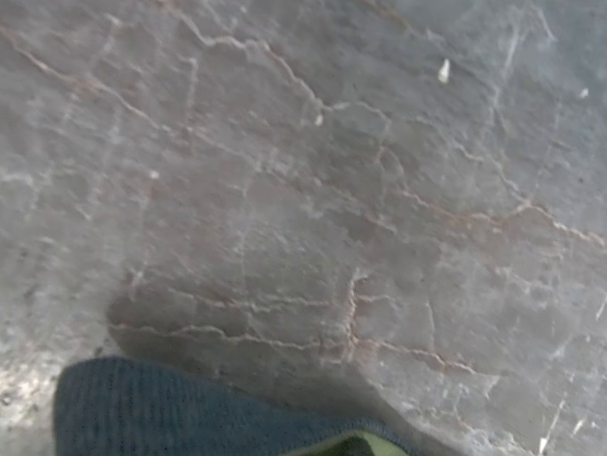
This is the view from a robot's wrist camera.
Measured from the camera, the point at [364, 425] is 4.0 in away.
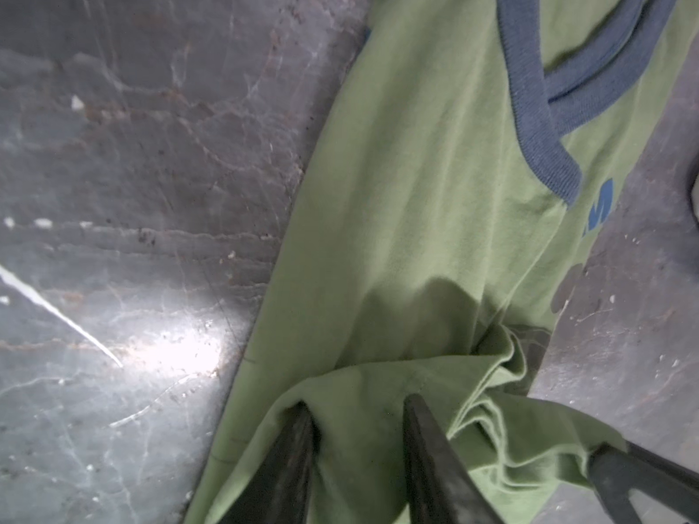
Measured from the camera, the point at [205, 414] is 5.0 in away.
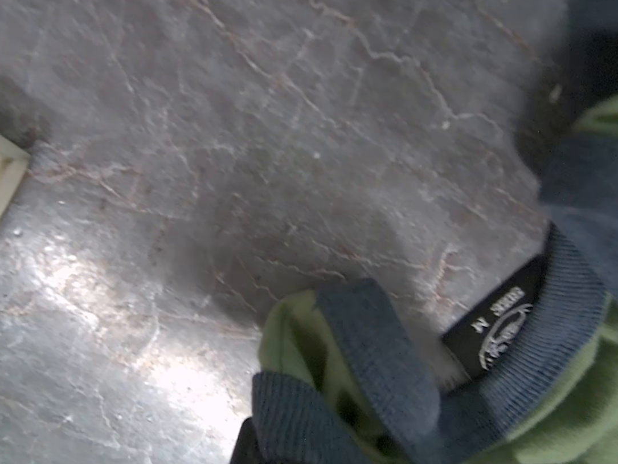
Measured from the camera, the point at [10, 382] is 4.0 in away.
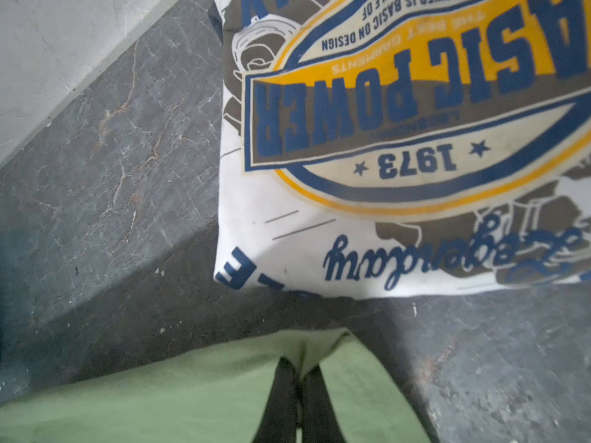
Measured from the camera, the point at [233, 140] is 5.7 in away.
